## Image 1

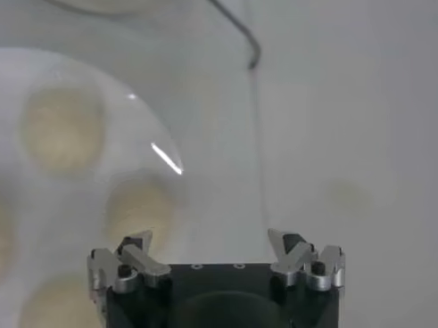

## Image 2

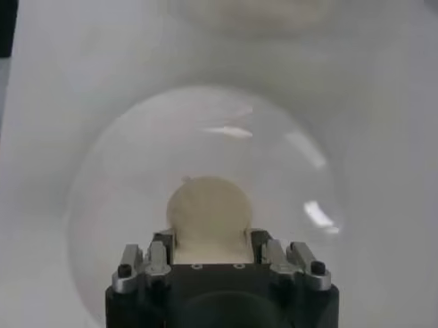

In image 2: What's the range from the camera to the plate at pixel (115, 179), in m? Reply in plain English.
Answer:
About 0.315 m from the camera.
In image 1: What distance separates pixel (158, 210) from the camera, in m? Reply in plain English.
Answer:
Around 0.362 m.
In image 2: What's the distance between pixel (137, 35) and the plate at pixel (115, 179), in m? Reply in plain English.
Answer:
Looks like 0.167 m.
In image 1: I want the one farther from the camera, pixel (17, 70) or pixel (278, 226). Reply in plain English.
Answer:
That would be pixel (278, 226).
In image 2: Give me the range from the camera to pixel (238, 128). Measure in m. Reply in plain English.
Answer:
Close to 0.347 m.
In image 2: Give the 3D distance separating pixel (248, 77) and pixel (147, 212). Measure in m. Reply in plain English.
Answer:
That's roughly 0.203 m.
